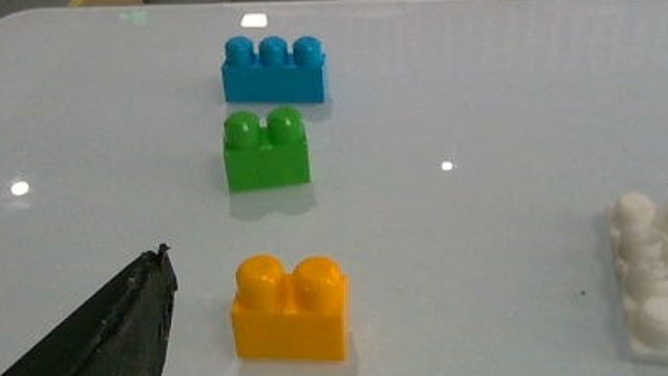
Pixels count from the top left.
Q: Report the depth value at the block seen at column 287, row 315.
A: Roughly 37 centimetres
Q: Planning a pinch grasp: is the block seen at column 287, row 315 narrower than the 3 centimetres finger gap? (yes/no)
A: No
